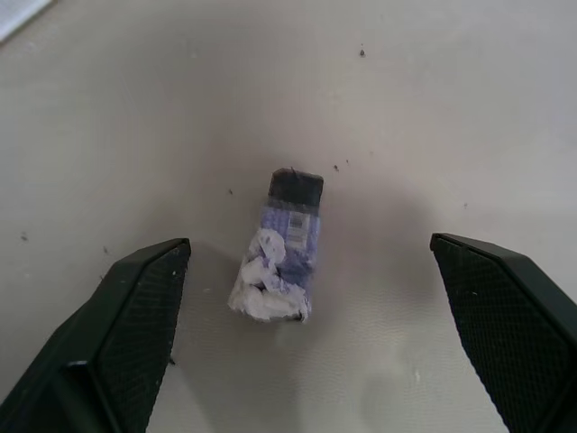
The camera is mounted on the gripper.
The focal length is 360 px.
[INFO] point [219, 274] depth from viewpoint: 10.2 centimetres.
[INFO] camera depth of the small wrapped eraser at [280, 248]: 9.2 centimetres.
[INFO] direct distance point [107, 257]–the small wrapped eraser at [280, 248]: 4.9 centimetres.
[INFO] point [219, 206] depth (from camera): 10.7 centimetres.
